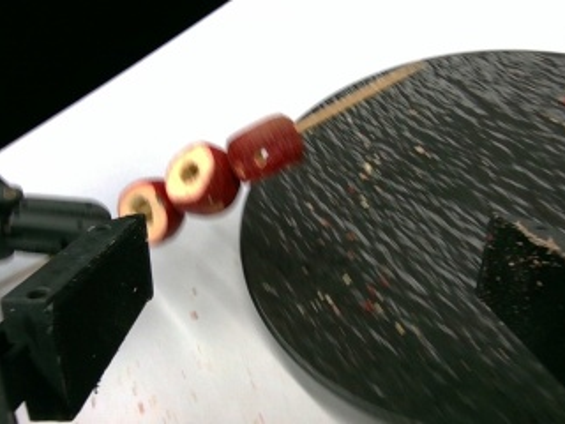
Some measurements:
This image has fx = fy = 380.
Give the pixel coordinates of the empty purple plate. can't see any empty purple plate
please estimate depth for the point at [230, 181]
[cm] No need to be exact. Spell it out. sixteen centimetres
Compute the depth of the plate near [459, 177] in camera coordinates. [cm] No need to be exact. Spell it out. nineteen centimetres
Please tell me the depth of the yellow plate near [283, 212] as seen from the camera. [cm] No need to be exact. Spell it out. not in view
